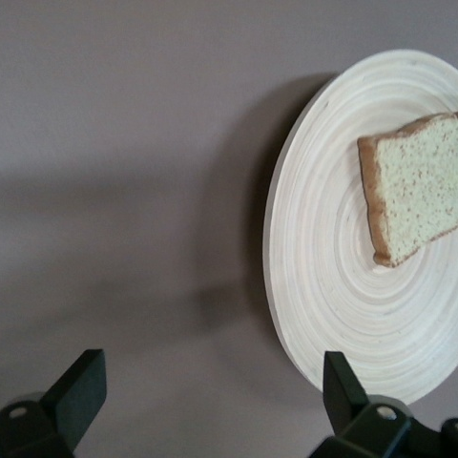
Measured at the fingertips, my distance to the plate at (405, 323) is 10.3in.
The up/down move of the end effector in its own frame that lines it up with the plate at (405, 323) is 1.7in down.
